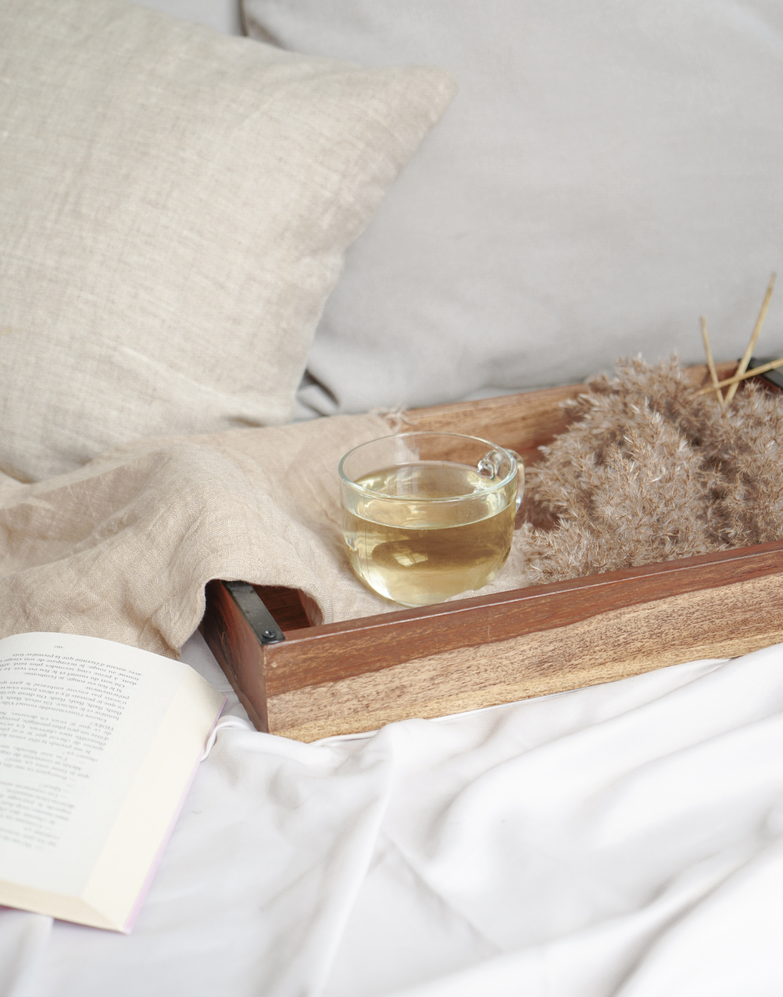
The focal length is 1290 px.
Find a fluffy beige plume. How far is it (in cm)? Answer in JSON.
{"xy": [653, 475], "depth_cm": 76.1}
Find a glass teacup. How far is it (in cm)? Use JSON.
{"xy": [428, 513], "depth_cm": 71.2}
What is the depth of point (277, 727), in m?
0.665
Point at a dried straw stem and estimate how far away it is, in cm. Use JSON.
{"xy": [752, 341], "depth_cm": 90.8}
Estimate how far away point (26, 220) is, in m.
0.819
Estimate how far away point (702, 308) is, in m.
0.983
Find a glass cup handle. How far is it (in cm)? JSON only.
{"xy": [519, 476], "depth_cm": 76.7}
